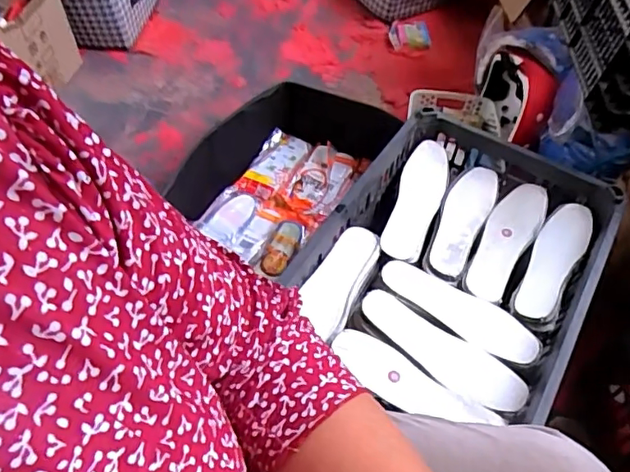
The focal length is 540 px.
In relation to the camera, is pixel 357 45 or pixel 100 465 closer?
pixel 100 465

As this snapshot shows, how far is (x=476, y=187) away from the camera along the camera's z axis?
0.866 meters

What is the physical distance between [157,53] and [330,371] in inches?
54.00

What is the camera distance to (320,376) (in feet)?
1.055

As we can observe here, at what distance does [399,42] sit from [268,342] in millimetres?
1348

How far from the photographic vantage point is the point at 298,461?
0.293 meters

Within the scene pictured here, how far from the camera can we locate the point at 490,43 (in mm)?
1238

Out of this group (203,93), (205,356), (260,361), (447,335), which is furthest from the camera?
(203,93)

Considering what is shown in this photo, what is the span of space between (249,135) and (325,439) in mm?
896

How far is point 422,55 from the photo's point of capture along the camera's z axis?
1.500m

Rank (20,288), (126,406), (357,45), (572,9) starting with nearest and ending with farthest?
1. (20,288)
2. (126,406)
3. (572,9)
4. (357,45)

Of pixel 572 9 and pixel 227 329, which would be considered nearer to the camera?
pixel 227 329

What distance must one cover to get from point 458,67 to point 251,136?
24.03 inches

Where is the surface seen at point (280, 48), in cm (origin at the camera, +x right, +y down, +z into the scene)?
(-10.0, -53.5, 155.0)

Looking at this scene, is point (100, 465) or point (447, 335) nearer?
point (100, 465)

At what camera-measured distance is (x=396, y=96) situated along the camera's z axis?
4.472 feet

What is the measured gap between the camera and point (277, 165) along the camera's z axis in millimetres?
1127

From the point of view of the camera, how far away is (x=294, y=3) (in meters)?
1.697

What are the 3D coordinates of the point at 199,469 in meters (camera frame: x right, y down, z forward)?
(-0.054, 0.109, 0.253)

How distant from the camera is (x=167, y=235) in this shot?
27.0 cm

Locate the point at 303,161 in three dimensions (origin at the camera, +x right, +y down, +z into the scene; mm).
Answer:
(-23, -156, 1139)

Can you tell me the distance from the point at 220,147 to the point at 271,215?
0.544 ft

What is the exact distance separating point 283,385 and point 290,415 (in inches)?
0.71
